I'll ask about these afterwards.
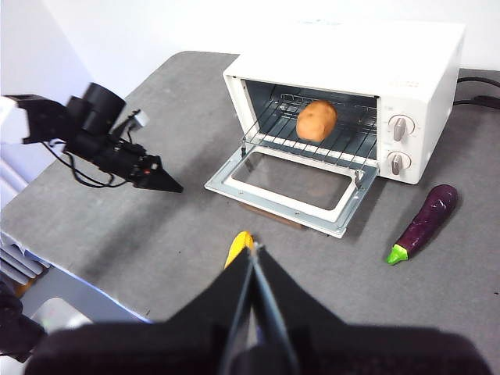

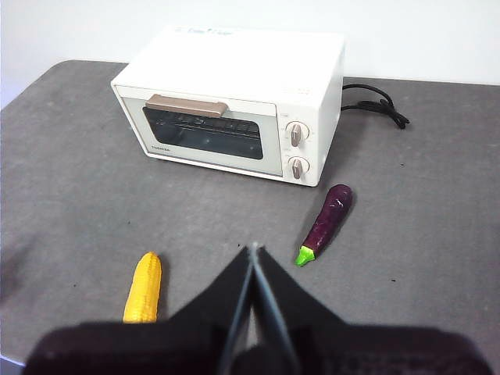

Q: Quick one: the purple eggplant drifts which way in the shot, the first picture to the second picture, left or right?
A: left
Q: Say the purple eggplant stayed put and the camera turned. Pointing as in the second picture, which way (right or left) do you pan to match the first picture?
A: left
